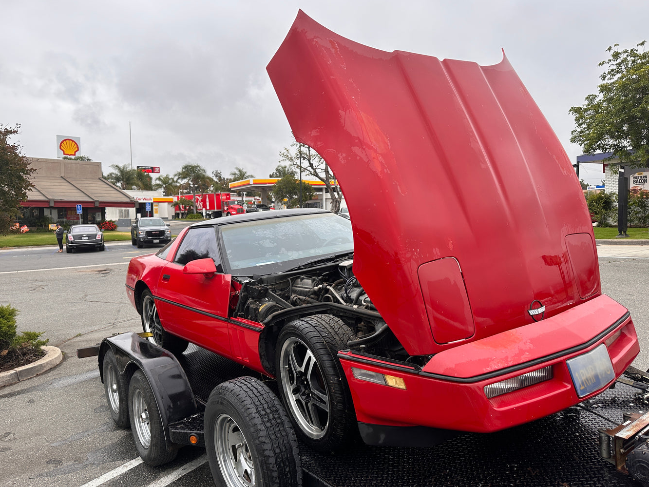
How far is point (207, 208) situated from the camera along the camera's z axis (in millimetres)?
40732

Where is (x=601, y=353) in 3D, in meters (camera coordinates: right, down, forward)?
(1.22, 0.48, 2.07)

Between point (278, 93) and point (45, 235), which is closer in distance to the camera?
point (278, 93)

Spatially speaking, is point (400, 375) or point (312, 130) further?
point (312, 130)

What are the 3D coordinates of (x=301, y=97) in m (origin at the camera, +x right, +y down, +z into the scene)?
(-0.12, -0.76, 2.46)

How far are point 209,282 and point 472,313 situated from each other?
7.39 ft

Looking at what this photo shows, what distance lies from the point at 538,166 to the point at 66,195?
173 ft

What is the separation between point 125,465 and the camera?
3210 mm

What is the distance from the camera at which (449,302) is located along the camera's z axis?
81.9 inches

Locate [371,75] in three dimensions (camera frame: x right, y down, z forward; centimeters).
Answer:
(23, -85, 238)

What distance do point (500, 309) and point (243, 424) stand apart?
132cm

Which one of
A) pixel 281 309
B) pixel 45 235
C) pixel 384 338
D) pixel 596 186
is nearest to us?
pixel 384 338

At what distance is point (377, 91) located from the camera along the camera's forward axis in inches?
92.2

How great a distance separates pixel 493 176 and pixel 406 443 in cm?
135

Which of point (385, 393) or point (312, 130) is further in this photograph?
point (312, 130)

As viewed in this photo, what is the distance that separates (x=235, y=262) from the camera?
377 cm

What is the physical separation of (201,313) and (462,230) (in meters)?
2.38

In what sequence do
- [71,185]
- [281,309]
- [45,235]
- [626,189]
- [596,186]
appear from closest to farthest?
[281,309] → [626,189] → [45,235] → [71,185] → [596,186]

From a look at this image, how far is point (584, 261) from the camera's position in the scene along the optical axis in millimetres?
2519

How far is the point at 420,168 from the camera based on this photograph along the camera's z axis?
226 centimetres

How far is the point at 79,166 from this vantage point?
5452 centimetres

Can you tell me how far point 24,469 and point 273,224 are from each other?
8.36 ft

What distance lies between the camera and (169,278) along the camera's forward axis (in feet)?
14.5
